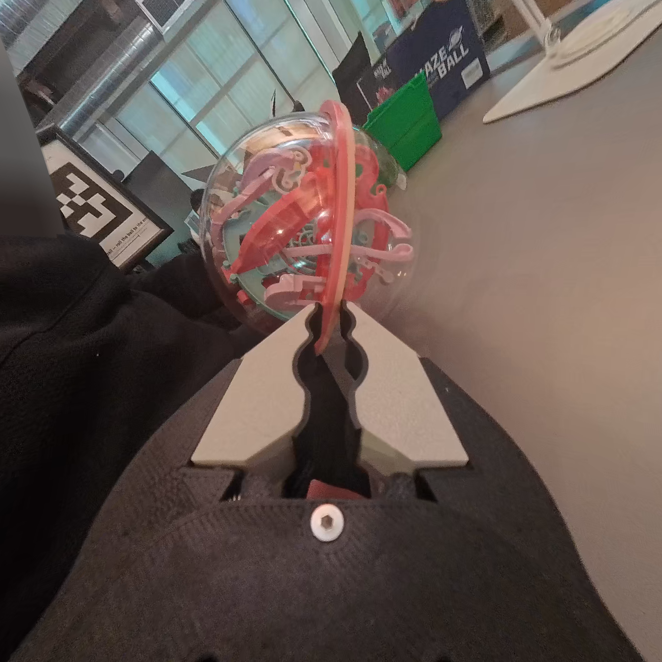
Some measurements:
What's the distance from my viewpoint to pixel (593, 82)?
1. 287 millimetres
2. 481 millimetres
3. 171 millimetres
1

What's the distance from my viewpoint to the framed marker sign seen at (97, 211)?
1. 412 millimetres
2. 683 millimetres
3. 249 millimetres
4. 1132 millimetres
2

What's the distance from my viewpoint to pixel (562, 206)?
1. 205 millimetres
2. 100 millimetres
1

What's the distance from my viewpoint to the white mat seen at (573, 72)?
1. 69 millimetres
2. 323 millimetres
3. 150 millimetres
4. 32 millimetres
2

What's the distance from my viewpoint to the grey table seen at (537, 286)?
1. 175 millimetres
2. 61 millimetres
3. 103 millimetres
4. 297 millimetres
1

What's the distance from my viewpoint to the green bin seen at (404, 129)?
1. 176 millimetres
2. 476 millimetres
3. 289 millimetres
2

